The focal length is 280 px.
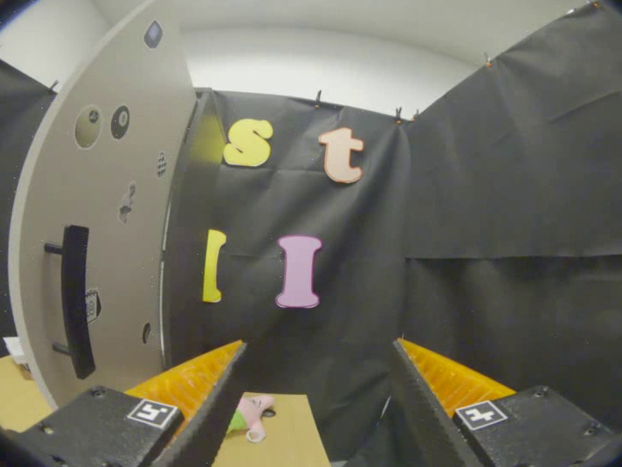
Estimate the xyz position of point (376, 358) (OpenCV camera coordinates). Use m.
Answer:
(0.275, 0.598, 1.054)

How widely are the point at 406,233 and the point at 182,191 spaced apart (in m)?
0.908

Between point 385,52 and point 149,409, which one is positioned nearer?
point 149,409

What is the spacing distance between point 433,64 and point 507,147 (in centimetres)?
118.6

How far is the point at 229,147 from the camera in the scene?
42.22 inches

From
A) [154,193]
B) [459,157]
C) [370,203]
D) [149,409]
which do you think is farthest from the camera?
[370,203]

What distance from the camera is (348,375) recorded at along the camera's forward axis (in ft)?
3.407

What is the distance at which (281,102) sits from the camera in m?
1.137

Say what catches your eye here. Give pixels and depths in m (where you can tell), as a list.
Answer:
- booth wall [531,209]: 0.540 m
- room wall [308,70]: 1.225 m
- small shoe [255,415]: 0.620 m
- shoe cabinet door [119,182]

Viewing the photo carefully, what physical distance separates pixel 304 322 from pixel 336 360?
237 millimetres

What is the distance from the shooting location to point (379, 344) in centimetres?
106.1

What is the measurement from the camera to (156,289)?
46.1cm

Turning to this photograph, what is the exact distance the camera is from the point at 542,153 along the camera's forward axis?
49.2 centimetres

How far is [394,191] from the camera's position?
1.160 metres

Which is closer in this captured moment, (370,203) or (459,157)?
(459,157)

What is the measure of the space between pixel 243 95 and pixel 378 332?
132.9cm

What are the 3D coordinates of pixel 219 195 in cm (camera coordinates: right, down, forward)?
(-35.3, -17.0, 104.1)

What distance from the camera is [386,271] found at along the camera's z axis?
1.103 m
